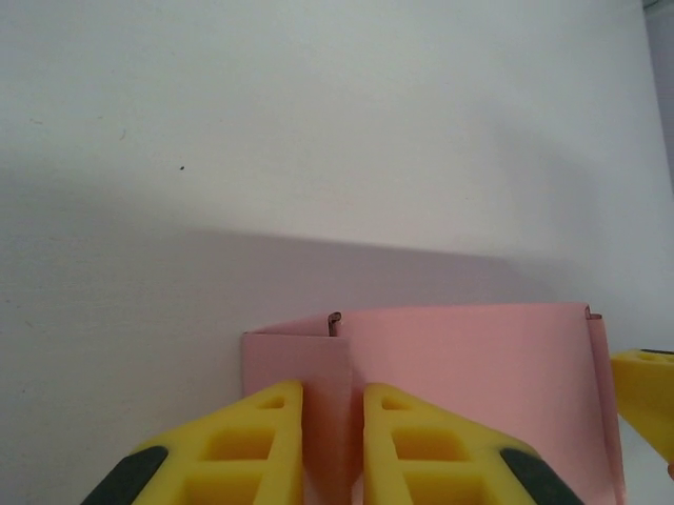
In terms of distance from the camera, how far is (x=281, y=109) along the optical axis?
139 millimetres

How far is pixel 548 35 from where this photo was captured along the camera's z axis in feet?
1.034

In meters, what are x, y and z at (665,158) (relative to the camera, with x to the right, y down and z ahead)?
(0.448, -0.127, 0.551)

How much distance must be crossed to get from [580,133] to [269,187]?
1.031ft

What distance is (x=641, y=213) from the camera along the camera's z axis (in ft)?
1.426

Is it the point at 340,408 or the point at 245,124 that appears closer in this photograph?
the point at 340,408

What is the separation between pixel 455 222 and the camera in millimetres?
199

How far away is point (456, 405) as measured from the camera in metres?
0.117

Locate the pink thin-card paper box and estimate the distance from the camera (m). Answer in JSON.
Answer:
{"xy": [474, 390], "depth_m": 0.124}

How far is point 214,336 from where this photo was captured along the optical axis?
0.114 meters

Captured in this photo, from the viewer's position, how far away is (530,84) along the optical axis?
0.920 ft

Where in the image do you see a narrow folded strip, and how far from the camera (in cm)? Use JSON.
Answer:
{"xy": [317, 368], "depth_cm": 9.1}

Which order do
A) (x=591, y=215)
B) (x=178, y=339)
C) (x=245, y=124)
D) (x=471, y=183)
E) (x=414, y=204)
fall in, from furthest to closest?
(x=591, y=215), (x=471, y=183), (x=414, y=204), (x=245, y=124), (x=178, y=339)

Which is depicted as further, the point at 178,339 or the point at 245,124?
the point at 245,124

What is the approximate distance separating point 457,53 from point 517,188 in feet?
0.283

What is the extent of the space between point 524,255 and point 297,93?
0.558 feet

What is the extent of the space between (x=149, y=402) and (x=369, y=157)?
0.378 feet

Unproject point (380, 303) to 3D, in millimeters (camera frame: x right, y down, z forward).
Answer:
(18, 20, 159)

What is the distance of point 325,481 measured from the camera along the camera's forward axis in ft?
0.282
